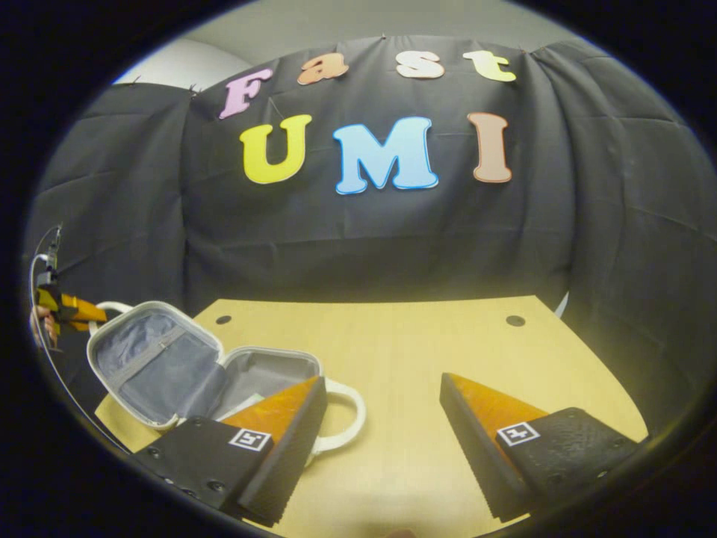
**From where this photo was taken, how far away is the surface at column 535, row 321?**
roughly 19.9 in

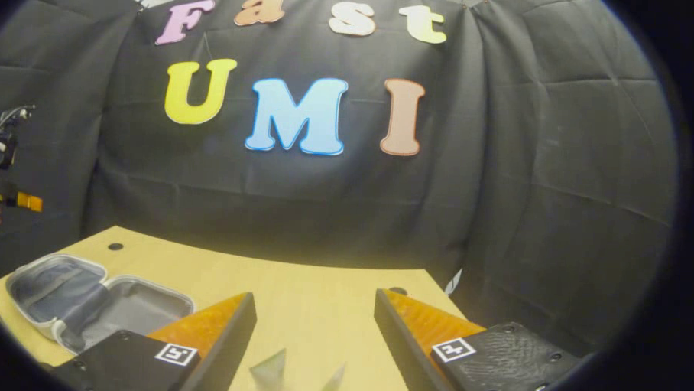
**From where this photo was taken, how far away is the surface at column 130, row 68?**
roughly 26.0 in

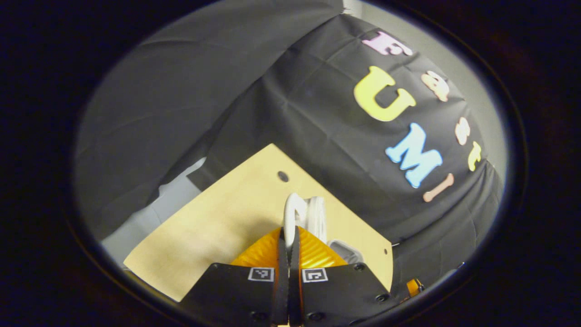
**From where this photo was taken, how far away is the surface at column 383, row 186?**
roughly 32.9 in

